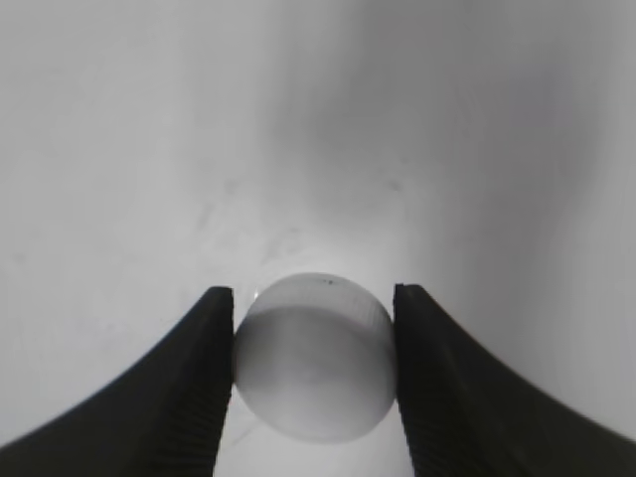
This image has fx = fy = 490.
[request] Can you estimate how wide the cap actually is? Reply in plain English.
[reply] Around 0.036 m, I'd say.
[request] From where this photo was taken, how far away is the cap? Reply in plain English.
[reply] Around 0.108 m.
